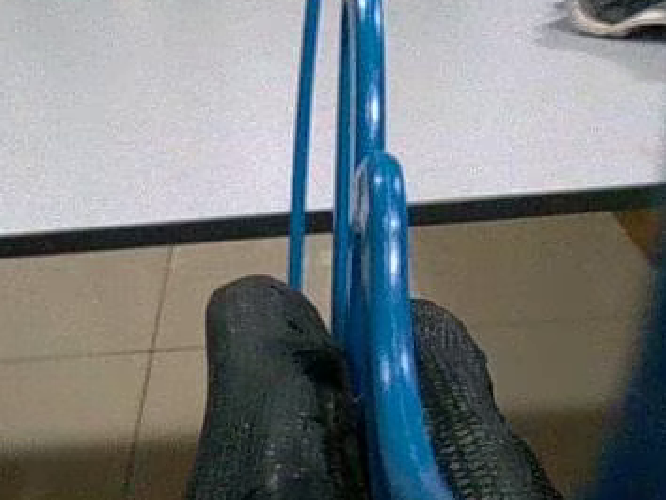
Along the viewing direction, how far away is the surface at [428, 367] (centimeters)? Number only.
7.5
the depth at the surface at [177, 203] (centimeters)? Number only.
42.0
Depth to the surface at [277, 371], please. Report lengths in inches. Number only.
2.9
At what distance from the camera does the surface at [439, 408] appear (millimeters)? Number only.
69
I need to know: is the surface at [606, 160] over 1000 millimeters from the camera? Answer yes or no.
No
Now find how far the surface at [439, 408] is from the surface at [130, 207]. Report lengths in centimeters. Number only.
37.2
